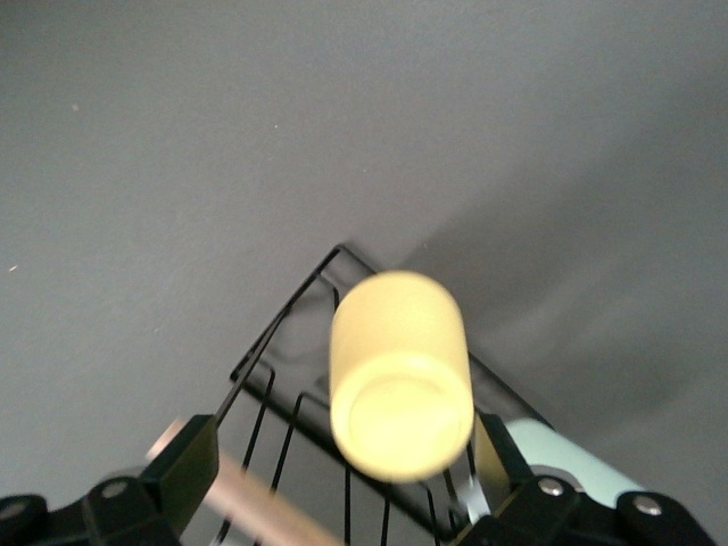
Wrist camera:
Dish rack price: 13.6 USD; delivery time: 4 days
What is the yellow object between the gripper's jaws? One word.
Cup
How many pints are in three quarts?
There are six pints in three quarts.
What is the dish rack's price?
The dish rack's price is 13.6 USD.
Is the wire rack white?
No, it's black.
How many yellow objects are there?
There is one yellow object.
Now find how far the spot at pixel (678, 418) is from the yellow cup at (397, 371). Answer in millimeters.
about 299 mm
